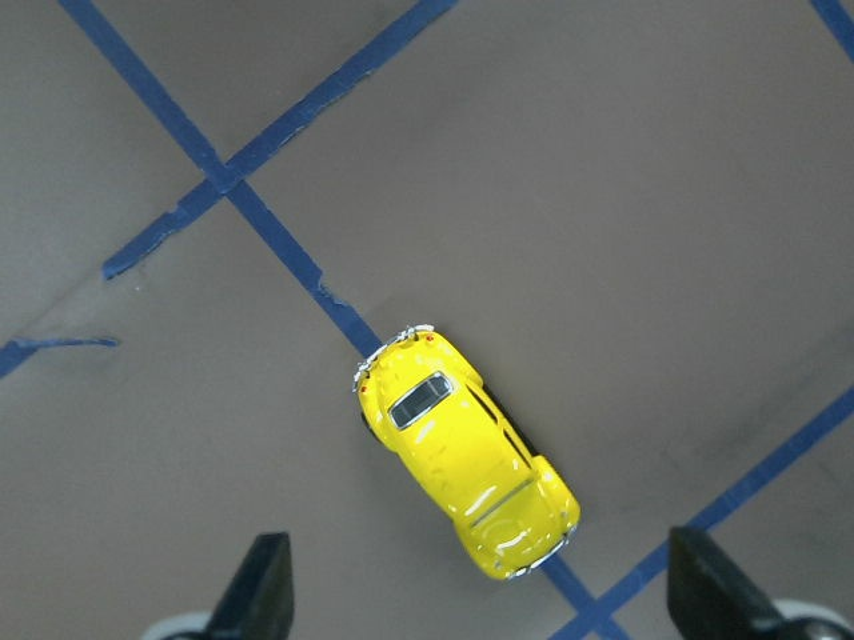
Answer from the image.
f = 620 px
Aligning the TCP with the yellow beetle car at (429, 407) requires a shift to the left.
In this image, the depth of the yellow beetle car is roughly 232 millimeters.
